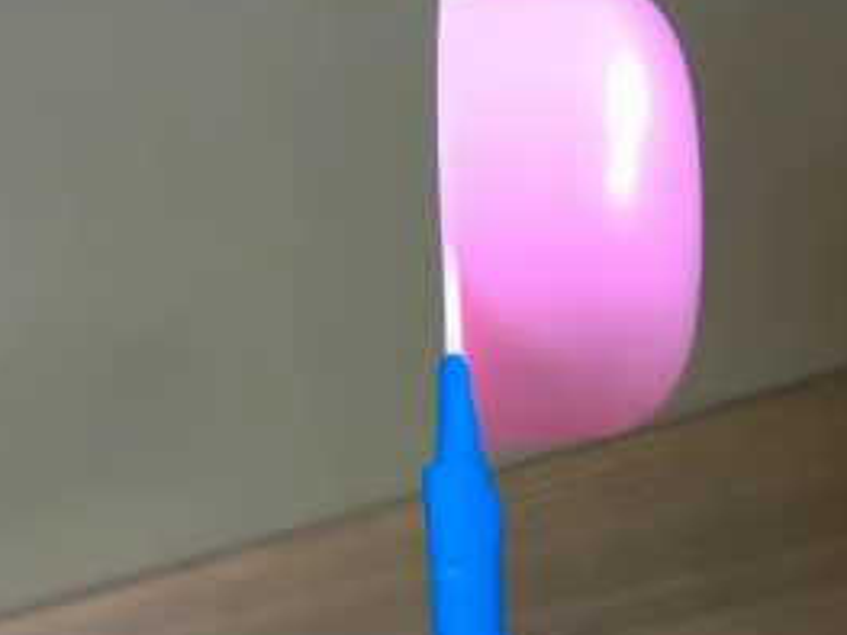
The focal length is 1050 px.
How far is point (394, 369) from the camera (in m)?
0.561
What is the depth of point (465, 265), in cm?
13.6
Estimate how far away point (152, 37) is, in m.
0.410
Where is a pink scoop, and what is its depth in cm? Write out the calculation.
Position in the image: (568, 127)
Opposite edges: (442, 201), (700, 201)
Apparent span = 700 − 442 = 258 px
Actual span ≈ 3.4 cm
Distance = focal length × actual span ÷ apparent span = 1050 × 3.4 ÷ 258 = 13.8 cm
